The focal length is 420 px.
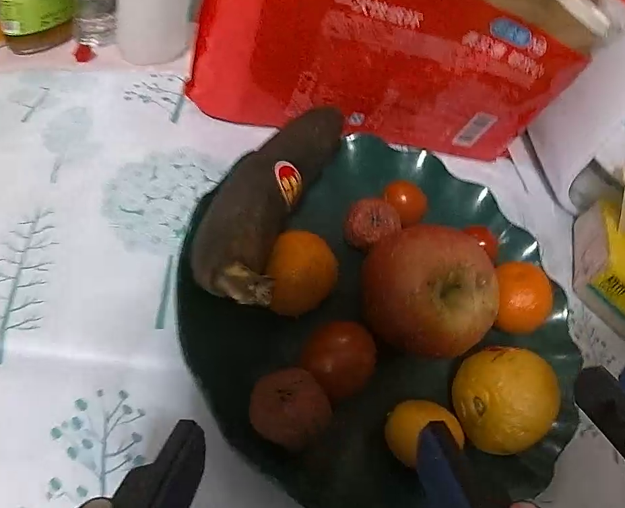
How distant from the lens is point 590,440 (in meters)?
0.217

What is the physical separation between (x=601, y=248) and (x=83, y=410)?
1.217 feet

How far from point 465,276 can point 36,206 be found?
23.0cm

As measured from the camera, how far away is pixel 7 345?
0.154 metres

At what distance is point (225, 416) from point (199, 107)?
0.223 metres

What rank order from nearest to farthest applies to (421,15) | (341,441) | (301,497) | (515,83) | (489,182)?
(301,497) → (341,441) → (421,15) → (515,83) → (489,182)

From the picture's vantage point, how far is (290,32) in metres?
0.216

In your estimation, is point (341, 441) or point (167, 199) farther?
point (167, 199)

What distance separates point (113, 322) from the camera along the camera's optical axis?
17.8 centimetres

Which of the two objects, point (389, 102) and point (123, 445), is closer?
point (123, 445)

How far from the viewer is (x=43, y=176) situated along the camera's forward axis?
8.49 inches

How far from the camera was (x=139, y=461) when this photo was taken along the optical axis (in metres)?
0.145

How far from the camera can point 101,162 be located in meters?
0.233

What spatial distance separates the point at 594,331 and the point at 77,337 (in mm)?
358

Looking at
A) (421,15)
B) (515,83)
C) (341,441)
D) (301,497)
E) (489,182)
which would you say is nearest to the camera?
(301,497)

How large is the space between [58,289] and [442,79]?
0.870 feet

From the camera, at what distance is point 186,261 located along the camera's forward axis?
0.587 ft

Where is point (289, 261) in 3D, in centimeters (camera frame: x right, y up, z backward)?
(-1.0, -0.3, -18.1)

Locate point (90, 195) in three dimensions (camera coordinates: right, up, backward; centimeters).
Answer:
(-12.8, 3.9, -21.7)

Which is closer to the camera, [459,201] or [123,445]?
[123,445]

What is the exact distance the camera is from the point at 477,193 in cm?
27.9

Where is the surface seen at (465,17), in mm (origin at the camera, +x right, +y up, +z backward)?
(92, 148, -212)

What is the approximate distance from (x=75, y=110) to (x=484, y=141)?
0.323 meters
